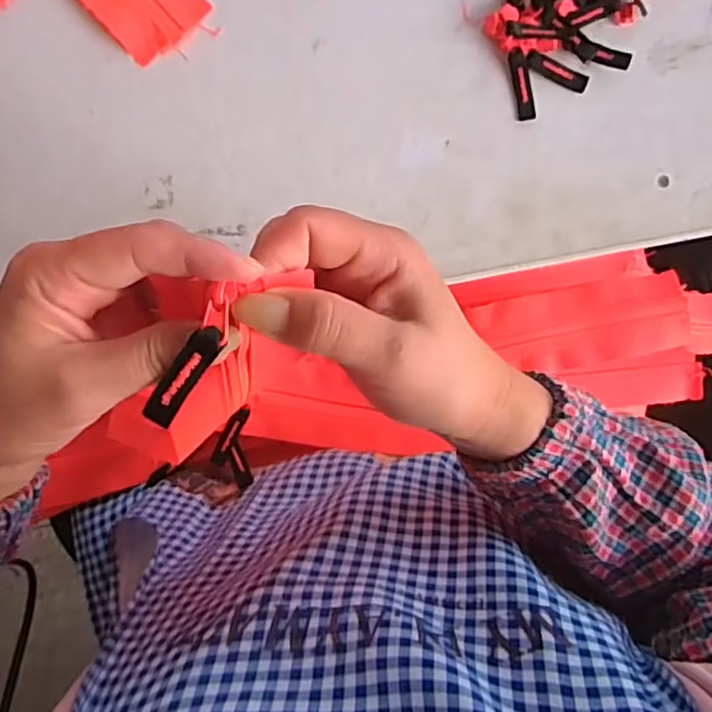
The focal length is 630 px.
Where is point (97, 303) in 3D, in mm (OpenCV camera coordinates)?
(-95, -19, 230)

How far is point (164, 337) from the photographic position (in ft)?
0.753

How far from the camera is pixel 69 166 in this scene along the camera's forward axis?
0.433 meters

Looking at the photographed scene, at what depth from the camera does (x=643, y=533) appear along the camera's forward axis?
1.000ft

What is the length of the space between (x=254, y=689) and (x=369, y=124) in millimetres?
357

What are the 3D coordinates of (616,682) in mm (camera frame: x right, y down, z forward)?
(98, 123, 236)

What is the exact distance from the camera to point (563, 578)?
13.29 inches

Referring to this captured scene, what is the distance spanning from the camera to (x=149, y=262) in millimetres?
218

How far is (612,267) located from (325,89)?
255 millimetres

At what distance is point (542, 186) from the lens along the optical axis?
1.493ft

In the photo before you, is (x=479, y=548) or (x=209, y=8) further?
(x=209, y=8)

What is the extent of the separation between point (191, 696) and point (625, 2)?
494mm

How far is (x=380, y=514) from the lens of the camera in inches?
13.22

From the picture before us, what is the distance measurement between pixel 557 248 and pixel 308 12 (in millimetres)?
242

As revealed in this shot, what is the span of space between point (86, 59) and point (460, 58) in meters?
0.258

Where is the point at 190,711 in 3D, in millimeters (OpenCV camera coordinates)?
(-64, 137, 242)

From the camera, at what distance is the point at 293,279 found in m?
0.231

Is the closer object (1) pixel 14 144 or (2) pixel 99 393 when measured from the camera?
(2) pixel 99 393

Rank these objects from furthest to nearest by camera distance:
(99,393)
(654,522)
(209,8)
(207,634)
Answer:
(209,8), (654,522), (207,634), (99,393)

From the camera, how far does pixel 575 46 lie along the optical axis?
0.436 meters

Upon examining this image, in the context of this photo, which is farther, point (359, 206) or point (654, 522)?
point (359, 206)

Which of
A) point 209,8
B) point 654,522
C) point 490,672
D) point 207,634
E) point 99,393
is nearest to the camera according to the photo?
point 99,393

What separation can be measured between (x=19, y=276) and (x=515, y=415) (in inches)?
8.04
